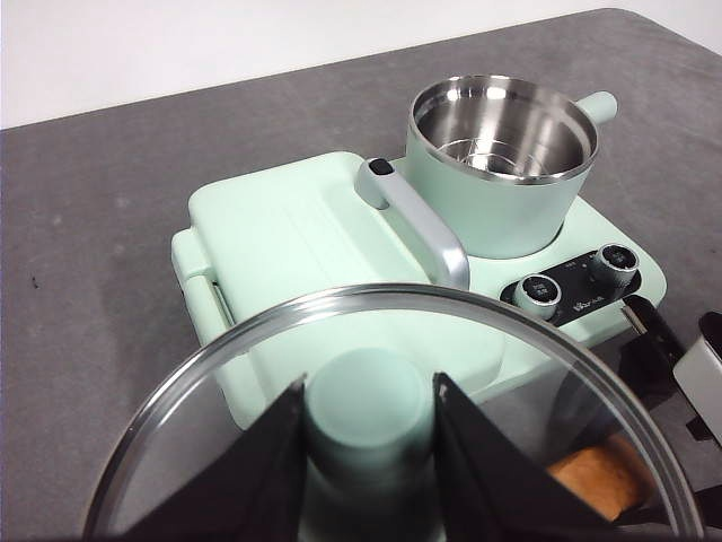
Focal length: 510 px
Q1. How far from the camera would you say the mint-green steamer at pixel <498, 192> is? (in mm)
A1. 388 millimeters.

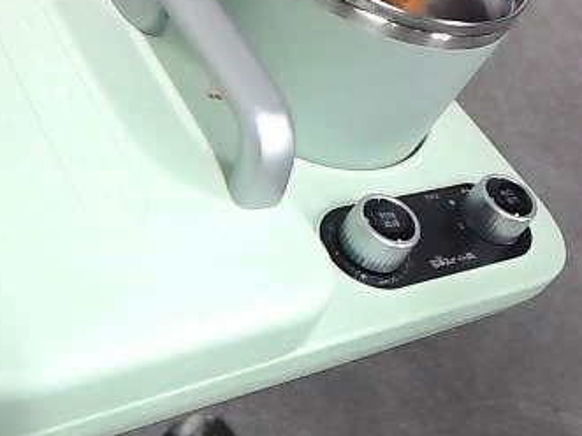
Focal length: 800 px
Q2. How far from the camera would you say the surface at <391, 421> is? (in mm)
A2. 396 millimeters.

